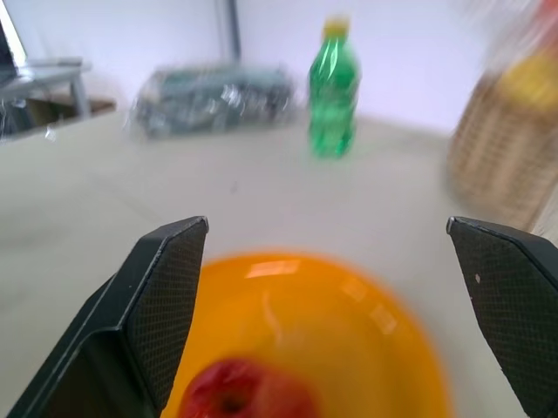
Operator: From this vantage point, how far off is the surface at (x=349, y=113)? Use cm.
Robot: ~44.8 cm
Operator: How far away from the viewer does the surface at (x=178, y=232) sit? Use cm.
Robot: ~8.2 cm
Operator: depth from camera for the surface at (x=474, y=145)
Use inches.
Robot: ~11.4 in
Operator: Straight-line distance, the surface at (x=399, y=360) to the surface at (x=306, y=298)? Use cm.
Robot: ~7.4 cm
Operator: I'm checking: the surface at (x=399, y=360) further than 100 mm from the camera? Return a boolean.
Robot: true
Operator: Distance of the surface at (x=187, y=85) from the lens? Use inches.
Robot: ~21.0 in
